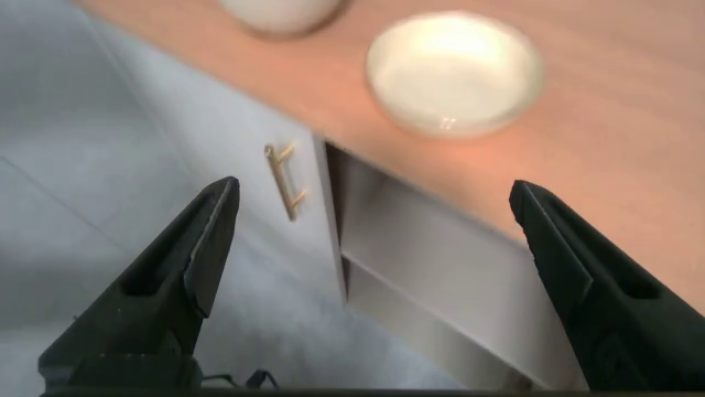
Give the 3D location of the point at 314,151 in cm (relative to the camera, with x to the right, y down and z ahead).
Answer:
(-3.9, -5.0, 39.0)

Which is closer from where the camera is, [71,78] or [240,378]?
[71,78]

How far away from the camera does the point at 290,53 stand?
0.374 m

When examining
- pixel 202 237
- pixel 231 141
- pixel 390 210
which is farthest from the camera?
pixel 390 210

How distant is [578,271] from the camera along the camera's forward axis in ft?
0.301

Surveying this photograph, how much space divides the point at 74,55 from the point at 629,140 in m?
0.706

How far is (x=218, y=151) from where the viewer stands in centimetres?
58.4

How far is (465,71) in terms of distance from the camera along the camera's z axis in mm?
340

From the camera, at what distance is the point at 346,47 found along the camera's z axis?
37.1cm

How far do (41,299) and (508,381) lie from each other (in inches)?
37.68

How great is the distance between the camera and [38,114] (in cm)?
53.8

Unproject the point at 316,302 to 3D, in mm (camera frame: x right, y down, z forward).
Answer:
(-97, 296, 1020)

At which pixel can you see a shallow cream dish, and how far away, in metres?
(455,73), 0.340 metres

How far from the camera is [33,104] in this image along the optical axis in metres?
0.527

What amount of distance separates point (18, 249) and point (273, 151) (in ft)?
1.769

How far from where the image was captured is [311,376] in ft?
3.002

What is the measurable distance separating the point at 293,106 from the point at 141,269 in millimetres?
268
